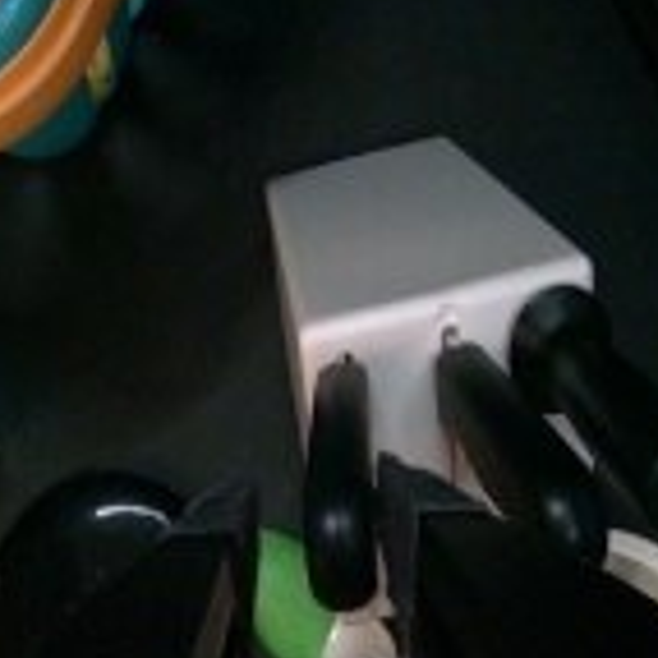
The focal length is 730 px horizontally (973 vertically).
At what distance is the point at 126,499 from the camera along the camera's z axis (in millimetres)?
281

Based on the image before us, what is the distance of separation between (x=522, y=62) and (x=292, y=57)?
99mm

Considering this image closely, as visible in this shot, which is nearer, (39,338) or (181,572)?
(181,572)

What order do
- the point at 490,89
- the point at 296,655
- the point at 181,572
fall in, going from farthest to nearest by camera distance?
the point at 490,89, the point at 296,655, the point at 181,572

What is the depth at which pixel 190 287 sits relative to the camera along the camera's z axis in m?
0.303

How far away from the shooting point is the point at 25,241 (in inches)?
12.05

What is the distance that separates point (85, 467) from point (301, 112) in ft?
0.477

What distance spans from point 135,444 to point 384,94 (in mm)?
154

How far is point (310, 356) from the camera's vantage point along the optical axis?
0.162 m

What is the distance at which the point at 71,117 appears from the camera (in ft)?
0.935

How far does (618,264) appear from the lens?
1.016 ft

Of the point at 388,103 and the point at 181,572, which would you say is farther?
the point at 388,103

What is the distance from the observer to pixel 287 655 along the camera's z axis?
27.4 cm

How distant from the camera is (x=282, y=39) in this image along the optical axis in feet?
1.066

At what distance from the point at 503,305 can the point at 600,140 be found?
0.188 metres

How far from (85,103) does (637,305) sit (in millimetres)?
232

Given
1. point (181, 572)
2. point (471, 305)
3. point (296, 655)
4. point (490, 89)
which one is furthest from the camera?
point (490, 89)

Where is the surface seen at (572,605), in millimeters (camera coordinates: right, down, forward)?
(29, 25, 87)

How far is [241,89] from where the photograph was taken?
0.320 m

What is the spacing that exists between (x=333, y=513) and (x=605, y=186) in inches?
9.08

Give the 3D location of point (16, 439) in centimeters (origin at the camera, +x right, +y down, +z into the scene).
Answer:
(-13.0, 3.4, 29.1)

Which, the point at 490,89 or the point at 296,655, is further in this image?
the point at 490,89

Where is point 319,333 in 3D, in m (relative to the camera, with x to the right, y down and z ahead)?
(-0.002, 0.001, 0.161)
